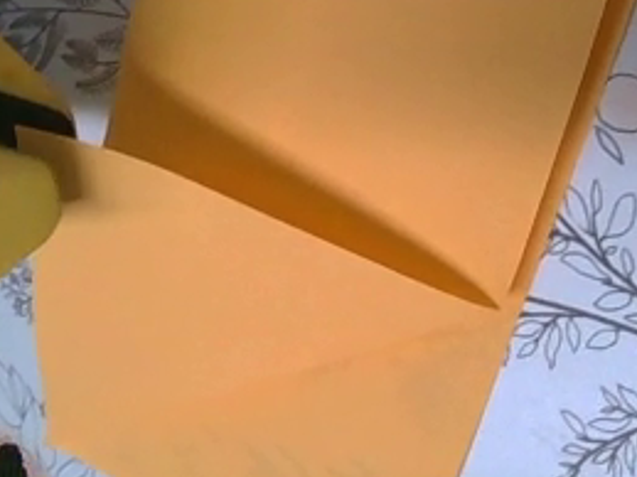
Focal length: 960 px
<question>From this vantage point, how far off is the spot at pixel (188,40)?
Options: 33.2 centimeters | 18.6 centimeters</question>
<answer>18.6 centimeters</answer>
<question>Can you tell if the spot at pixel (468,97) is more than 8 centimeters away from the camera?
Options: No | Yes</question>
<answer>Yes</answer>
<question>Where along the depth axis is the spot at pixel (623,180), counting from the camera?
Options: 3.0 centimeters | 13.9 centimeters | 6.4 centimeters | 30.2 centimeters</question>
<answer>13.9 centimeters</answer>
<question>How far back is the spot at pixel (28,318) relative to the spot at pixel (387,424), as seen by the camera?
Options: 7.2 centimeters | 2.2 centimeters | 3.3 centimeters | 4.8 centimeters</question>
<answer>7.2 centimeters</answer>
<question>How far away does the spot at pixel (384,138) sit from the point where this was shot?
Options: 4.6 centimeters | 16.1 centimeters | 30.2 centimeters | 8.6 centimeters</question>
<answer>16.1 centimeters</answer>
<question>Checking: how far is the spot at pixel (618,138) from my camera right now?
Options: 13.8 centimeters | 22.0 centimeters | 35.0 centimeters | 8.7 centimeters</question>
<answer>13.8 centimeters</answer>
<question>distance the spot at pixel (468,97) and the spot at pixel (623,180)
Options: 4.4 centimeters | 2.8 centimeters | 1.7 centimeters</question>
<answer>2.8 centimeters</answer>
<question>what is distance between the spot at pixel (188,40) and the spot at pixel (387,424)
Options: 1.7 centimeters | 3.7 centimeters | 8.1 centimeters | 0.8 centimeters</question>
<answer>8.1 centimeters</answer>
